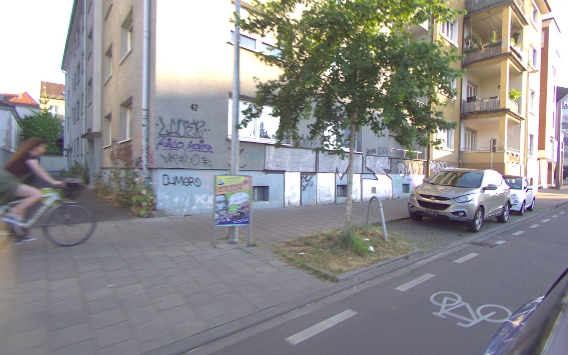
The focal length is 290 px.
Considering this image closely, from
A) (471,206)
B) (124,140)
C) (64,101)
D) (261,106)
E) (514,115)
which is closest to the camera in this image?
(261,106)

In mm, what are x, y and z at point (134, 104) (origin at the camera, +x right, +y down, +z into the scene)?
(-4460, -2038, 8965)

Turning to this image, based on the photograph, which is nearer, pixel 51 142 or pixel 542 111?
pixel 542 111

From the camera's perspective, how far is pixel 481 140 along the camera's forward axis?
2273cm

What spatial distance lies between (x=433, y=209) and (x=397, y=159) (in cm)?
742

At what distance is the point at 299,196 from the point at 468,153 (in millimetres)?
15576

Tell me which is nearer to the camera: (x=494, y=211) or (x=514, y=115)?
(x=494, y=211)

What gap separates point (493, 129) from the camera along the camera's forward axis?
72.8 ft

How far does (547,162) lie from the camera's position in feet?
114

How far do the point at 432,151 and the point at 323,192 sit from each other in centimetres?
966

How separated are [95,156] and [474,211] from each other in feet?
50.3

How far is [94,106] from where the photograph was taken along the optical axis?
52.1ft

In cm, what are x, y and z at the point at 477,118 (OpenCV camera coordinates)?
(1415, -383, 2109)

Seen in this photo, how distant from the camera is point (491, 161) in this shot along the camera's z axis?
19.0 meters

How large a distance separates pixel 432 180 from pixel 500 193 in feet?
5.93

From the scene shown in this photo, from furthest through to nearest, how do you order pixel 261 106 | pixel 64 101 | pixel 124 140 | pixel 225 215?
pixel 64 101, pixel 124 140, pixel 261 106, pixel 225 215

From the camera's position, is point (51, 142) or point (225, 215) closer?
point (225, 215)

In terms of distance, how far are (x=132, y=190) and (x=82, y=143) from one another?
14.4 metres

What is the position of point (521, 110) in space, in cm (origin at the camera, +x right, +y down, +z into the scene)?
(1707, -430, 2076)

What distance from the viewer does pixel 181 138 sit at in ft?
25.4

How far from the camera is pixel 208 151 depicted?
27.0ft

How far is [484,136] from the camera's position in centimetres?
2266

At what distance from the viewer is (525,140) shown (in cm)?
2132
